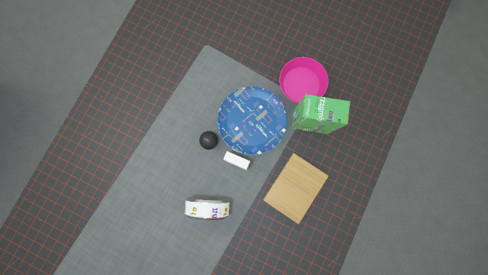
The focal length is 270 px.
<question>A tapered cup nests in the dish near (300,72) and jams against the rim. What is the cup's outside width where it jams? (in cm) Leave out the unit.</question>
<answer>10</answer>
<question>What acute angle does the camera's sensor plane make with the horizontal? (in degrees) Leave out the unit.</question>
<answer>8</answer>
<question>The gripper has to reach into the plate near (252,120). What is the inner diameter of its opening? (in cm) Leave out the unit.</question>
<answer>15</answer>
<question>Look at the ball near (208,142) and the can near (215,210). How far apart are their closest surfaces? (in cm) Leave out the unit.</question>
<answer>10</answer>
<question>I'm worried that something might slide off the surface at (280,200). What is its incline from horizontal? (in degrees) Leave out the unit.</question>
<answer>0</answer>
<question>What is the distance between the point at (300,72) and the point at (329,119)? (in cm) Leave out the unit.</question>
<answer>17</answer>
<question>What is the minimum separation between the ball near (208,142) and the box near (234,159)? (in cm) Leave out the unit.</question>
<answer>3</answer>
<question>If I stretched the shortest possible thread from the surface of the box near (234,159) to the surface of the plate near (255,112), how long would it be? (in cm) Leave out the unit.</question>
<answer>1</answer>
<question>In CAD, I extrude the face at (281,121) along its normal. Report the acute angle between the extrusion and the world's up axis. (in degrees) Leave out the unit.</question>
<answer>22</answer>
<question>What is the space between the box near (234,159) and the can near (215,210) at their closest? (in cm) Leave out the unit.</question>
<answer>7</answer>
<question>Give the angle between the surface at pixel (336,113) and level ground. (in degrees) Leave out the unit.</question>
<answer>0</answer>
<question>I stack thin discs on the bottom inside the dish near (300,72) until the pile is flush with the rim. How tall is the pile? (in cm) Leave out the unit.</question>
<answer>3</answer>
